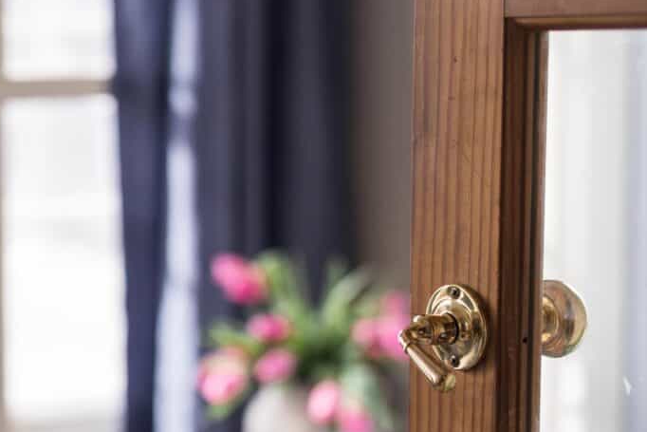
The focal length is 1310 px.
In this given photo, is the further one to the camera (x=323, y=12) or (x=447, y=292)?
(x=323, y=12)

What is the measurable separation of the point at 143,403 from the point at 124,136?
491mm

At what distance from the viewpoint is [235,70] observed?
95.5 inches

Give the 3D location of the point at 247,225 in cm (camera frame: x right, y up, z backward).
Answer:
(-14, -2, -246)

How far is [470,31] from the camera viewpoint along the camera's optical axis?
0.93 m

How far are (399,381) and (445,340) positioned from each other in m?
1.71

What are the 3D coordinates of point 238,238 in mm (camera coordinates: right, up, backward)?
(-159, -43, -2459)

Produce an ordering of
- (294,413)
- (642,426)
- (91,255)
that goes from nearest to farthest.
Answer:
1. (642,426)
2. (294,413)
3. (91,255)

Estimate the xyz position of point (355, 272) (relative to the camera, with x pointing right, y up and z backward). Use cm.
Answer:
(6, -11, -268)

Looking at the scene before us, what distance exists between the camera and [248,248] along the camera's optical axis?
2473mm

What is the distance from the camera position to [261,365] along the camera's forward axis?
203 centimetres

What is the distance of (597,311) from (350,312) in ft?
3.94

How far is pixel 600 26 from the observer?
88 cm

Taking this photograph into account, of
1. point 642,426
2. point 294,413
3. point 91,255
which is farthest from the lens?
point 91,255

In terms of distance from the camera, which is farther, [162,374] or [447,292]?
[162,374]

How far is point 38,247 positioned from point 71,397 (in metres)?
0.28

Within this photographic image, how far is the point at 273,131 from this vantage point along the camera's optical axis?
2546mm

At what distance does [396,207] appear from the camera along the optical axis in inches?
104

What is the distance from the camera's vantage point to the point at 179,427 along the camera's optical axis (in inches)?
94.0

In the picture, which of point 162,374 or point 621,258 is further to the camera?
point 162,374

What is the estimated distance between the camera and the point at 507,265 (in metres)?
0.92

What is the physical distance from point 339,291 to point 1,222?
0.58 m

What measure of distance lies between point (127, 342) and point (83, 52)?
52 cm
